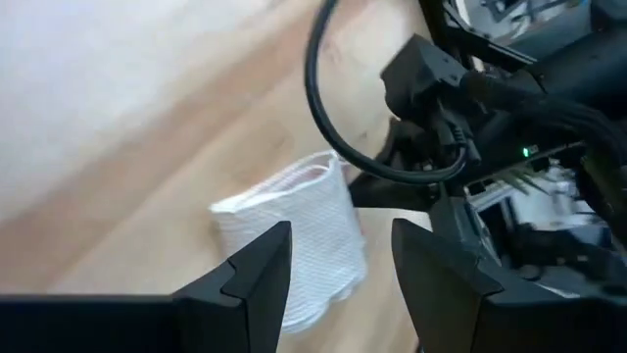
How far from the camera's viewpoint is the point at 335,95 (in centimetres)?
27.9

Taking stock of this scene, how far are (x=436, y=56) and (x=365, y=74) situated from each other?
0.452 ft

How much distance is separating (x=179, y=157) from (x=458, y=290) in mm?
158

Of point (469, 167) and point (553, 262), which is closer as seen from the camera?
point (469, 167)

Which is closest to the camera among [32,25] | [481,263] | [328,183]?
[481,263]

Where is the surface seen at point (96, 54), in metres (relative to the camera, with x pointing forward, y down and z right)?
(0.152, -0.060, -0.106)

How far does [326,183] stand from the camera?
22.3cm

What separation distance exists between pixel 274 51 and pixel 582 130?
196mm

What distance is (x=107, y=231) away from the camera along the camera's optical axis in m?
0.15

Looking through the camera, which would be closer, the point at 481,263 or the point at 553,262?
the point at 481,263

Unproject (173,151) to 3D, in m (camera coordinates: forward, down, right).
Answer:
(0.176, -0.015, -0.079)

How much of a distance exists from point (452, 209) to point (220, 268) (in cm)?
14.0

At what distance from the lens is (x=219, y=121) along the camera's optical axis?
0.20 m

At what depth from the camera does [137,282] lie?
0.16 m

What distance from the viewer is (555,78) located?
0.18 metres

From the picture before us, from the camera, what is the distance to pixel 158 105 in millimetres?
171

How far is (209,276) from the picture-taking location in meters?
0.07
